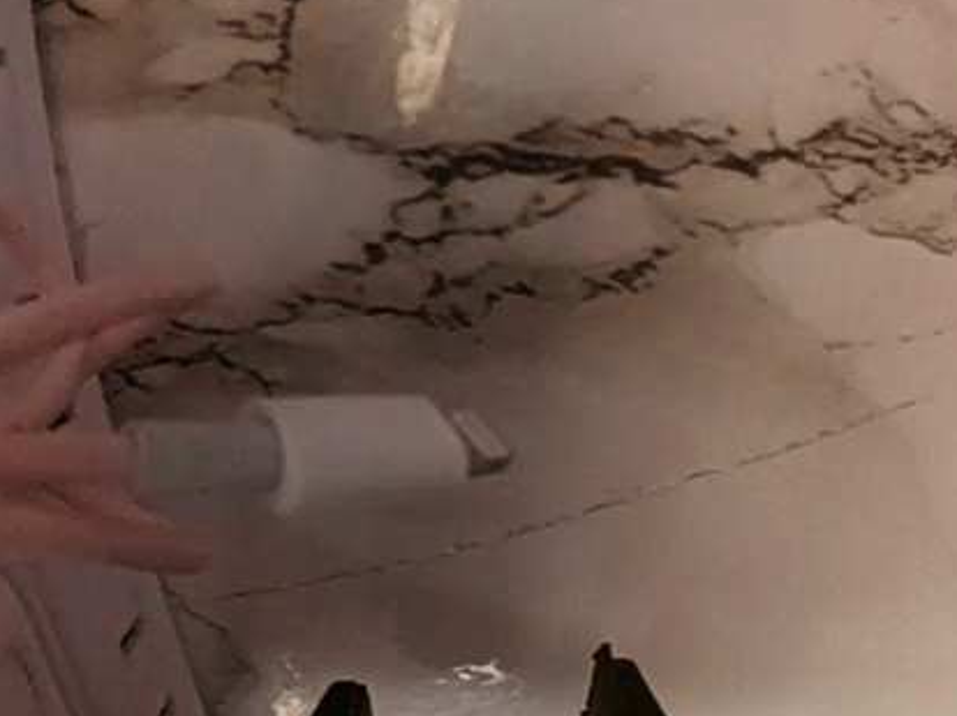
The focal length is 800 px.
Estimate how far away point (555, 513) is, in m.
0.11
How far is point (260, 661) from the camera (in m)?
0.11
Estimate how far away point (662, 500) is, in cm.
10.6
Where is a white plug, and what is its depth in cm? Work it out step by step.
Pixel: (315, 453)
Edge pixels: (135, 467), (497, 437)
Size in pixels = sqrt((497 - 135)^2 + (467 - 437)^2) = 363 px
Physical size ≈ 4.8 cm
Distance = focal length * physical size / size in pixels = 800 * 4.8 / 363 = 10.6 cm
